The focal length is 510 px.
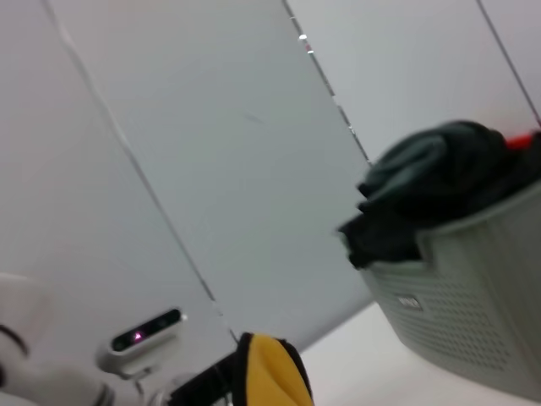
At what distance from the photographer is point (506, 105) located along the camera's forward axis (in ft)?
2.475

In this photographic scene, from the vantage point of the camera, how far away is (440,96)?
0.820m

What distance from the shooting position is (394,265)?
56.3 centimetres

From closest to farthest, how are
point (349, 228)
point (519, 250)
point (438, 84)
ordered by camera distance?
point (519, 250) → point (349, 228) → point (438, 84)

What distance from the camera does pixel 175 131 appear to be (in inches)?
35.07

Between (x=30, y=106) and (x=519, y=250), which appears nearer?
(x=519, y=250)

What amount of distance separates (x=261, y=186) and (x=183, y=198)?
5.68 inches

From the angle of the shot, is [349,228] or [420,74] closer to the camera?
[349,228]

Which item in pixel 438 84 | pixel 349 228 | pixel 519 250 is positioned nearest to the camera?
pixel 519 250

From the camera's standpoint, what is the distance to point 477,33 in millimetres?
729

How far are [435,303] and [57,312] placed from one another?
1.885 ft

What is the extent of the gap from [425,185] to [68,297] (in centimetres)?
58.4

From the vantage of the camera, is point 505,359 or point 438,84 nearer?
point 505,359

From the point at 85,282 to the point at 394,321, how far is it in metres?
0.480

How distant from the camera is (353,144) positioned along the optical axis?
39.47 inches

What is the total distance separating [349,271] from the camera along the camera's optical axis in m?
0.970

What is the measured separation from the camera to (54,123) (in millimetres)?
830

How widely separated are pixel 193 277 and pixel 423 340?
409 millimetres

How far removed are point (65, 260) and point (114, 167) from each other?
0.553 feet

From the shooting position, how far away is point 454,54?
0.770 metres

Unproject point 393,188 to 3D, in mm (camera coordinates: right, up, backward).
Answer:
(132, 19, -576)

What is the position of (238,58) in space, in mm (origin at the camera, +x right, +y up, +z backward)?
(-69, 268, -942)

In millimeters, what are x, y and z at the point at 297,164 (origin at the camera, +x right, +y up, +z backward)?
(39, 75, -958)
